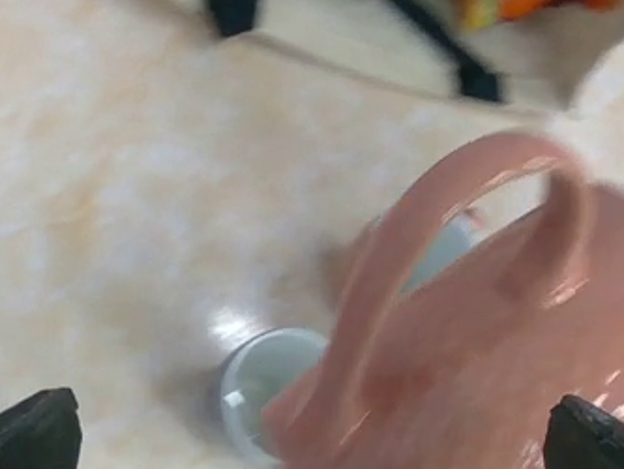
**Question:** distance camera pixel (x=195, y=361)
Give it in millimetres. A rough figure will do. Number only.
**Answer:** 468

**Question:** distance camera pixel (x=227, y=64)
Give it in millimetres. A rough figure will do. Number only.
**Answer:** 528

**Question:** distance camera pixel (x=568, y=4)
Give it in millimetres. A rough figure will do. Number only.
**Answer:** 592

